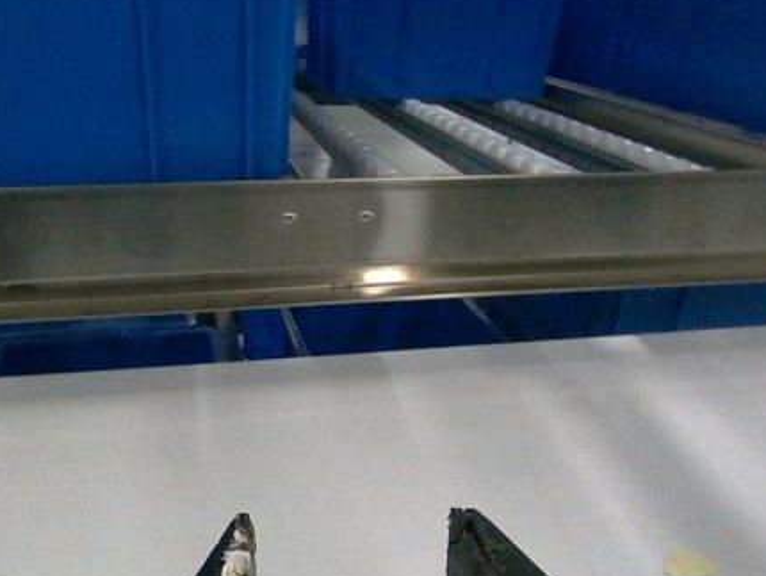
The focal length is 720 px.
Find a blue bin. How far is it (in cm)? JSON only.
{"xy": [403, 29], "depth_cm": 92.9}
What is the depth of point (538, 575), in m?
0.083
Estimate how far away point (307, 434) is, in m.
0.555
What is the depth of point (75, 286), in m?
0.505
